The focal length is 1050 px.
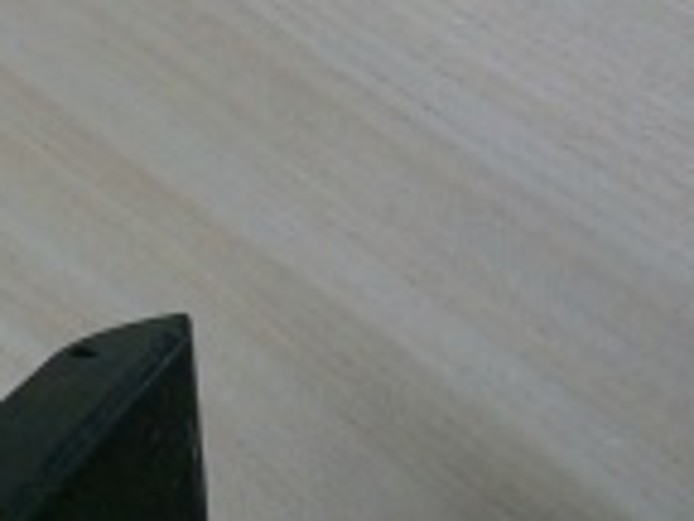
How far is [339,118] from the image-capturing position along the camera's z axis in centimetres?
15.7

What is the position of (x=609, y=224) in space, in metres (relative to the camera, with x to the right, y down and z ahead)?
(0.036, -0.005, 0.139)

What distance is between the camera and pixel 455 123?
5.96 inches

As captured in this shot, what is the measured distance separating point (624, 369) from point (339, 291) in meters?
0.041

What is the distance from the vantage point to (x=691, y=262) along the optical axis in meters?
0.133

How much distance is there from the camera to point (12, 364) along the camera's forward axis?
0.521 feet

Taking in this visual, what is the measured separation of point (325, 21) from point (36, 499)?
0.109 m

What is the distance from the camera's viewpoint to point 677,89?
0.468 ft

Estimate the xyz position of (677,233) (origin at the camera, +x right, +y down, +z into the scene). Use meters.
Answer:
(0.044, -0.004, 0.135)

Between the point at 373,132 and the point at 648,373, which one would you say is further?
the point at 373,132

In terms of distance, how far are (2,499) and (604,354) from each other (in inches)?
3.31

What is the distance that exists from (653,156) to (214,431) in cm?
7.1

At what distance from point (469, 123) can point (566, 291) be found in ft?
0.097

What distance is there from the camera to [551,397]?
13.3cm

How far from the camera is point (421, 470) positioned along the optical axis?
0.135 metres

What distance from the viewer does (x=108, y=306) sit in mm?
158

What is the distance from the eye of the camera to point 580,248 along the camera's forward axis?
13.9cm

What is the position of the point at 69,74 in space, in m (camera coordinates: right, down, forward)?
(-0.043, -0.029, 0.175)
